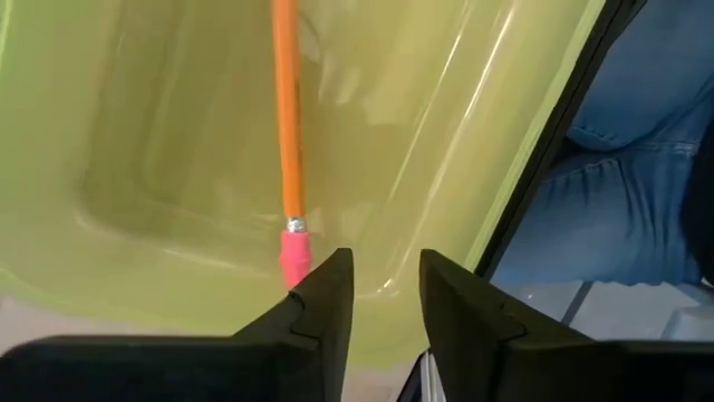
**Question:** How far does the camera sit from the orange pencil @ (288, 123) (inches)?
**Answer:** 5.2

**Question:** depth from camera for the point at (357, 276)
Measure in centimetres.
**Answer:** 17.9

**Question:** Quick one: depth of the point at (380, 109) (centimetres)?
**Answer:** 15.5

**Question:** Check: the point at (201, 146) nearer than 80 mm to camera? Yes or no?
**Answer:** No.

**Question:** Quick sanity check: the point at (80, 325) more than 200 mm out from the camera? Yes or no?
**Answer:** No.

